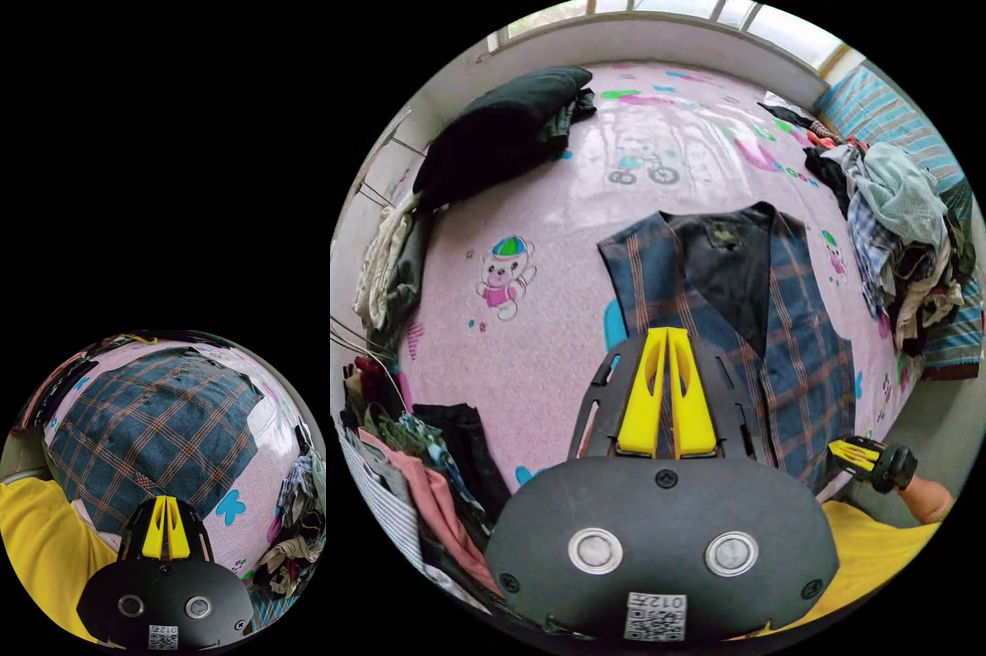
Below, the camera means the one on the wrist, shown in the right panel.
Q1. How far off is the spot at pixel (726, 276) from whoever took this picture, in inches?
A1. 10.6 in.

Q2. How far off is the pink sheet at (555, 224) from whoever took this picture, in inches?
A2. 9.7 in.

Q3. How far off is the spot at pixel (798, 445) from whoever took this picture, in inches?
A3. 9.7 in.

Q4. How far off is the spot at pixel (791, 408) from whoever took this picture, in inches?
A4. 10.0 in.

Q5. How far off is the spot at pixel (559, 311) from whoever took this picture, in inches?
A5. 9.4 in.

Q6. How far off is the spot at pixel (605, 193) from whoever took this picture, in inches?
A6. 10.3 in.

